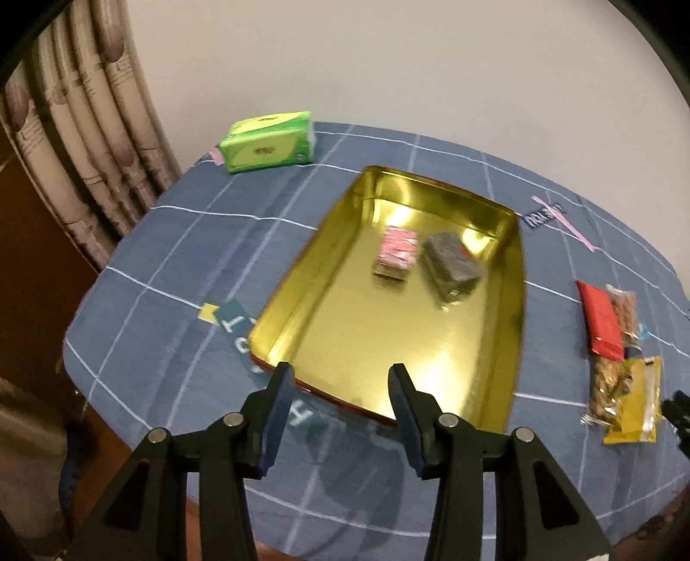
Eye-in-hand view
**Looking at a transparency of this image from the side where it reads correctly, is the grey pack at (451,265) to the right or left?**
Right.

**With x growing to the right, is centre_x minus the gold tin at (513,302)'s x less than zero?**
Yes.

